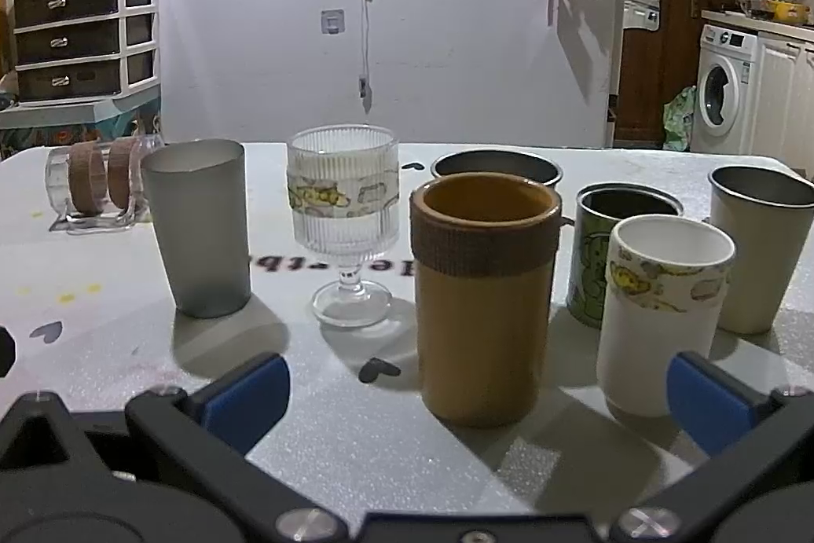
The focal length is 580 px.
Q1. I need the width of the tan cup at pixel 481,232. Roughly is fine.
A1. 7cm, roughly.

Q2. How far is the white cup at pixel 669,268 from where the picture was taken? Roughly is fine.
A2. 26cm, roughly.

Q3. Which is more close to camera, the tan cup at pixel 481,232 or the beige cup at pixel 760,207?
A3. I'd say the tan cup.

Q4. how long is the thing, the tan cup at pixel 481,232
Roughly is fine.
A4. Roughly 14cm at its longest.

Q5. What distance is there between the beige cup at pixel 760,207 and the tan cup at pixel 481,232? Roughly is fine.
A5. ~19cm

